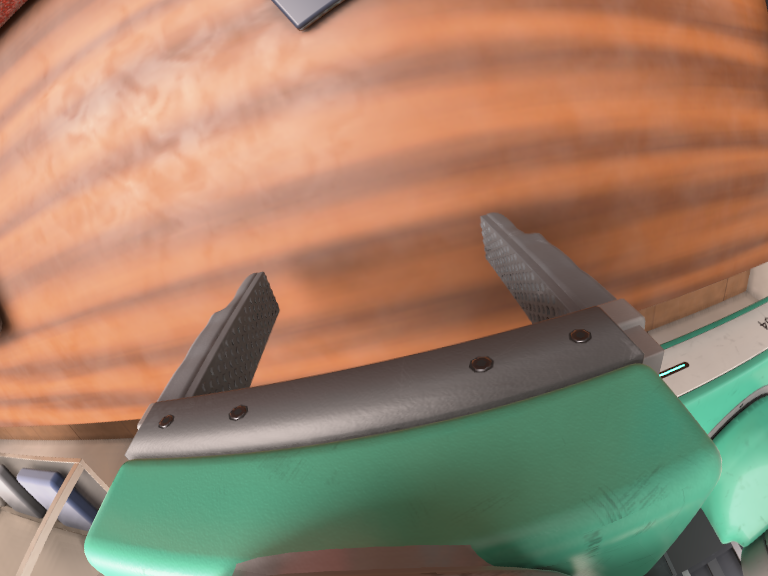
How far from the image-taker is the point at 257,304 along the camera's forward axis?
0.167 meters

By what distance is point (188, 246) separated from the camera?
0.219 m

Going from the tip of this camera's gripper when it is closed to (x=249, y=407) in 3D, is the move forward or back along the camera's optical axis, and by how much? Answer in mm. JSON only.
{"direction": "back", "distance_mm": 113}

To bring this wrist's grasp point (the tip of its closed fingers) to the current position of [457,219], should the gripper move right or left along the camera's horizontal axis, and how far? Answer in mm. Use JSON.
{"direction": "right", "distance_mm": 48}

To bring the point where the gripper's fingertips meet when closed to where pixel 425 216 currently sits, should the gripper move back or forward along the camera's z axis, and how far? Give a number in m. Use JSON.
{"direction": "forward", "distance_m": 0.032}

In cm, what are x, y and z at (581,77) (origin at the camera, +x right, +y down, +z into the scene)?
(11.8, -12.6, 17.9)

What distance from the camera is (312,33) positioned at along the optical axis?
168mm

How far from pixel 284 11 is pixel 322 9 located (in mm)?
20

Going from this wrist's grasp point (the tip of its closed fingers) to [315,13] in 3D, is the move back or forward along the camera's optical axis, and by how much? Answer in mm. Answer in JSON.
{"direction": "back", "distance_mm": 31}

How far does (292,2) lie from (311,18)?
0.014m

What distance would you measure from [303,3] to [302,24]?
1.2 cm

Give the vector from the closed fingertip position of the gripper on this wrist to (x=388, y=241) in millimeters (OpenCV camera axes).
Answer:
(7, -16, 38)

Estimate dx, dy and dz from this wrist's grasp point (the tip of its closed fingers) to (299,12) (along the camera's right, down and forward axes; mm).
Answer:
(-39, -130, -32)

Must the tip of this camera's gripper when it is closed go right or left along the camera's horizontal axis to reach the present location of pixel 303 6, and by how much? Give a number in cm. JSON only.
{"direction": "left", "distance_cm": 3.7}

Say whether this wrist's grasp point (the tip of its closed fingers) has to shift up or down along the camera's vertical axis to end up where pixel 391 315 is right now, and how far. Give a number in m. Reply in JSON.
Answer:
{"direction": "down", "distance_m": 0.030}

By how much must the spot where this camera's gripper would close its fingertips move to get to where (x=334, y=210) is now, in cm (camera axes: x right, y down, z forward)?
(-2.4, -3.3, 2.9)

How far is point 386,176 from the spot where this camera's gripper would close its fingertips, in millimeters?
56

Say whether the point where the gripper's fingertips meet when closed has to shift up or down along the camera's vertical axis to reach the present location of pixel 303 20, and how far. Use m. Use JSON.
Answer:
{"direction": "up", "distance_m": 0.125}

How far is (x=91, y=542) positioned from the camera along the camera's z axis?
43mm

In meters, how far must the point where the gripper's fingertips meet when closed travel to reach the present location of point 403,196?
0.051
